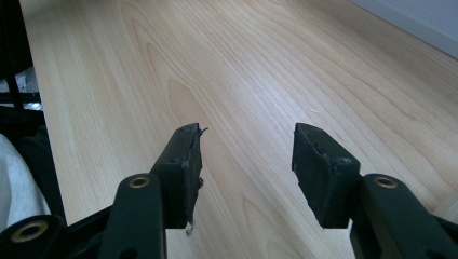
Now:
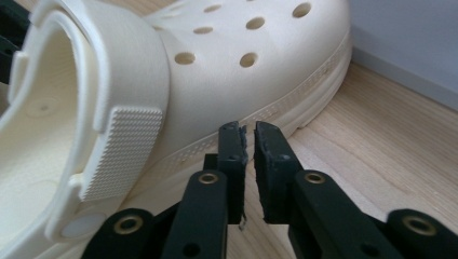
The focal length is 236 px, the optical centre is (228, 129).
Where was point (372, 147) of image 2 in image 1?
[392, 86]
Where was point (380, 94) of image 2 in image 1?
[407, 48]
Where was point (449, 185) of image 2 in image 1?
[448, 116]
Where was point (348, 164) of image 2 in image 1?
[370, 96]
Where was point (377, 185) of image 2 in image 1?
[391, 112]
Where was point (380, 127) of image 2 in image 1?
[401, 73]
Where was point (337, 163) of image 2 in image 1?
[362, 95]
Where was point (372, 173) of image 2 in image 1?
[388, 104]
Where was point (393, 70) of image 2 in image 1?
[422, 29]
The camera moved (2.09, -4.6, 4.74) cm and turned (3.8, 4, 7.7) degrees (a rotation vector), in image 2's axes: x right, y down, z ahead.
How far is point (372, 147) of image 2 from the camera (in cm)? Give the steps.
Same point in image 1: (392, 86)
Lens distortion: small
Corrected for the turn = (392, 86) rotated by (-3.8, -4, -7.7) degrees = (361, 84)
Shift in y = 84 − 147 = -63 px
Pixels from centre = 84 − 129 = -45 px
Depth = (focal length × move down − pixels from centre × move ahead) ÷ shift = (236 × (-4.6) − (-45) × 4.74) ÷ (-63) = (-1085.6 − (-213.3)) ÷ (-63) = -872.3 ÷ (-63) = 13.8 cm
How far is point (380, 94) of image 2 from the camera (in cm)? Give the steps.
Same point in image 1: (407, 48)
Lens distortion: small
Corrected for the turn = (407, 48) rotated by (-3.8, -4, -7.7) degrees = (368, 48)
Shift in y = 48 − 94 = -46 px
Pixels from centre = 48 − 129 = -81 px
Depth = (focal length × move down − pixels from centre × move ahead) ÷ shift = (236 × (-4.6) − (-81) × 4.74) ÷ (-46) = (-1085.6 − (-383.94)) ÷ (-46) = -701.66 ÷ (-46) = 15.3 cm
